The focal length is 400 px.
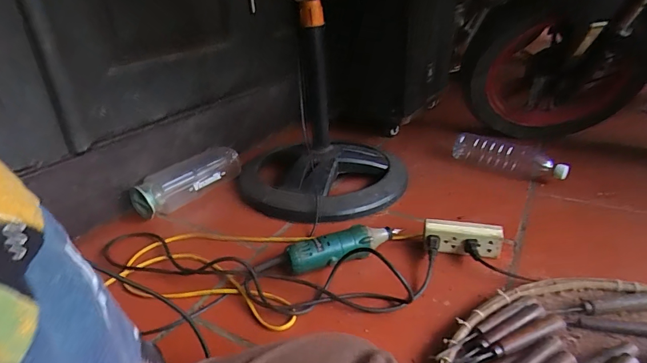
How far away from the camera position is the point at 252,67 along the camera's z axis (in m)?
1.107

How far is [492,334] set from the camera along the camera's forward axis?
20.05 inches

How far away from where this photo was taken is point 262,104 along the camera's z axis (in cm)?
115.8

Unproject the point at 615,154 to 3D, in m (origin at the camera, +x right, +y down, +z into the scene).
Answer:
(0.768, -0.071, 1.049)

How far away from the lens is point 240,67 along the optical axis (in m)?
1.096

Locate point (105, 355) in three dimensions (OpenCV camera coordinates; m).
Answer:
(-0.086, 0.069, 0.157)

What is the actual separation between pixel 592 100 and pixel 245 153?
965 millimetres

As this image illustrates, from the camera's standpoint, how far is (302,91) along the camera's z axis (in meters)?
1.069

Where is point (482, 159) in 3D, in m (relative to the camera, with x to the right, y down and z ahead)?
(0.408, -0.057, 1.024)

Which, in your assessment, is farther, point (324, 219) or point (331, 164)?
point (331, 164)

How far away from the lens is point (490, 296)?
1.944 feet

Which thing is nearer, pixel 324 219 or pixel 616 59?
pixel 324 219

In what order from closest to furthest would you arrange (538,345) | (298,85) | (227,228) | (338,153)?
1. (538,345)
2. (227,228)
3. (338,153)
4. (298,85)

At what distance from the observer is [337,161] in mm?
933

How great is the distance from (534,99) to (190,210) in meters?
0.905

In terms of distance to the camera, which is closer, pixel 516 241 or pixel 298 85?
pixel 516 241

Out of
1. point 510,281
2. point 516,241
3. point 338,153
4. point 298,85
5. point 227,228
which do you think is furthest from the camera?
point 298,85

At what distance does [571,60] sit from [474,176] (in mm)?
346

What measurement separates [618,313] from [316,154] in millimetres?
632

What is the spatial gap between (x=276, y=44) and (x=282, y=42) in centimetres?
2.4

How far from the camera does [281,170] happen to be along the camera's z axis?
0.948 m

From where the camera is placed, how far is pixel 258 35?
1.086 m

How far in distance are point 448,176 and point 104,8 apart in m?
0.854
